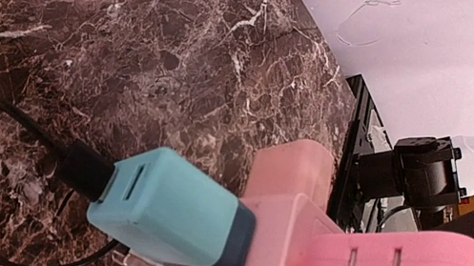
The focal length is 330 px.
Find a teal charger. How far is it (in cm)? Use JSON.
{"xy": [160, 207], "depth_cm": 8.9}
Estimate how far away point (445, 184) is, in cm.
30.5
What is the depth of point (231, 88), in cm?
27.6
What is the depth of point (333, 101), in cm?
42.7
